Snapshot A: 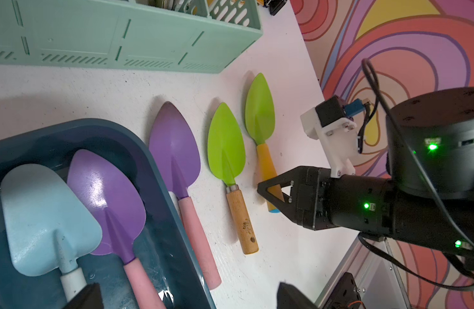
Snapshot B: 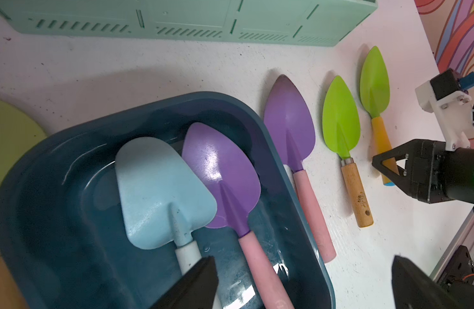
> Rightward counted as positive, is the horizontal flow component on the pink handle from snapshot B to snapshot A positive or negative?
Negative.
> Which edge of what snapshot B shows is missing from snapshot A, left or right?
Left.
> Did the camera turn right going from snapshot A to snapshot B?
No.
